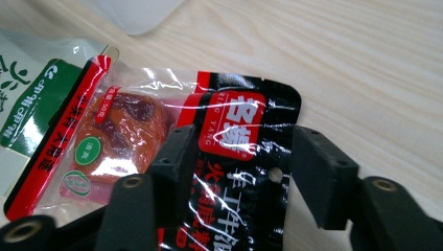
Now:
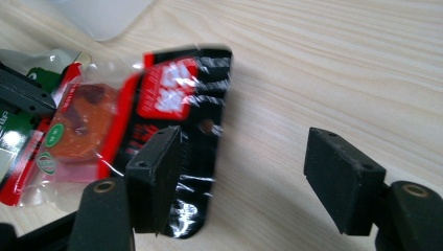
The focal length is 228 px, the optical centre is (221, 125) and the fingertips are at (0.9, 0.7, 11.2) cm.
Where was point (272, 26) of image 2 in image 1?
[332, 40]
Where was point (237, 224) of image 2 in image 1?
out of view
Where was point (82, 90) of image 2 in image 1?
[122, 99]
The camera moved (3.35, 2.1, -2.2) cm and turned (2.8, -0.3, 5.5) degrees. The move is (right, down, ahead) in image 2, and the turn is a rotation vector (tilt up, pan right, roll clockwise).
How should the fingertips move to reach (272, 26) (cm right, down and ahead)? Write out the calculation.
In image 1: (332, 40)
Lens distortion: small
Corrected for the turn = (332, 40) rotated by (-2.8, 0.3, -5.5) degrees = (323, 42)
Disparity in x = 323 - 272 = 51 px
Pixels from centre = 323 - 221 = 102 px
Depth = (focal length * move right - pixels from centre * move ahead) / disparity = (228 * 3.35 - 102 * (-2.2)) / 51 = (763.8 - (-224.4)) / 51 = 988.2 / 51 = 19.4 cm
Right of the camera = (x - centre x) * depth / focal length = (272 - 221) * 19.4 / 228 = 4.3 cm
Down from the camera = (y - centre y) * depth / focal length = (26 - 125) * 19.4 / 228 = -8.4 cm
Offset = (right, down, depth) - fingertips = (4.3, -8.4, 19.4) - (0.9, 0.7, 11.2) = (3.4, -9.1, 8.2) cm
Would the fingertips close on that exact spot? no
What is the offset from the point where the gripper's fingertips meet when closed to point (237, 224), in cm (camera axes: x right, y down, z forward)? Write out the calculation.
In image 1: out of view, so can't triangulate
Depth ~ 12.8 cm
Right of the camera = (x - centre x) * depth / focal length = (237 - 221) * 12.8 / 228 = 0.9 cm
Down from the camera = (y - centre y) * depth / focal length = (224 - 125) * 12.8 / 228 = 5.6 cm
Offset = (right, down, depth) - fingertips = (0.9, 5.6, 12.8) - (0.9, 0.7, 11.2) = (0.0, 4.9, 1.6) cm
Would the fingertips close on that exact spot? no
